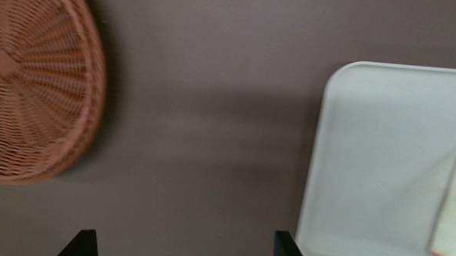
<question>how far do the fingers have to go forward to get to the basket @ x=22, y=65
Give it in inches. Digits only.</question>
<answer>8.9</answer>
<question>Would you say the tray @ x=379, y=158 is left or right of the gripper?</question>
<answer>right</answer>
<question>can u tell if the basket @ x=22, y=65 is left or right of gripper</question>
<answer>left</answer>
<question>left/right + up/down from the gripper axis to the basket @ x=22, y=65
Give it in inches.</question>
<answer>left: 8.6, then up: 4.2</answer>
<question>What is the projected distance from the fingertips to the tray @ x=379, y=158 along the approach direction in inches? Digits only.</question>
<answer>7.1</answer>
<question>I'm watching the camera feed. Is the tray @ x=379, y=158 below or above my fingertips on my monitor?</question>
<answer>above</answer>
